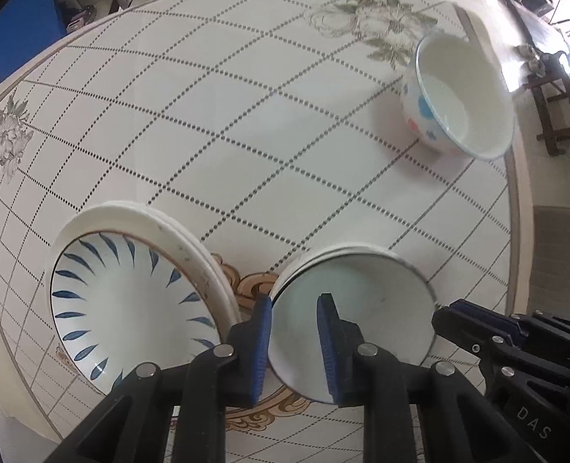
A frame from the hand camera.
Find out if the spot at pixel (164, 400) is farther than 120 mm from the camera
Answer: Nope.
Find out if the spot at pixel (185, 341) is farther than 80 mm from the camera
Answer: Yep.
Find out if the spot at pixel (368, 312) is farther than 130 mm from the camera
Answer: Yep.
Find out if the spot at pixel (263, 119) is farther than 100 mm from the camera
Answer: Yep.
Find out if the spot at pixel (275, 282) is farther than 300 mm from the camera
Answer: Nope.
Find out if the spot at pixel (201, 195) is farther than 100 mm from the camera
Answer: Yep.
